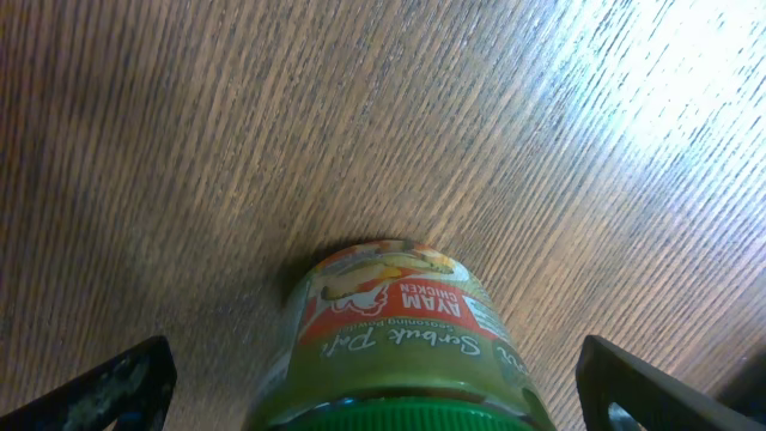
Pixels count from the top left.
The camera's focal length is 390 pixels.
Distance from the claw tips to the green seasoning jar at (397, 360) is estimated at 31 millimeters.
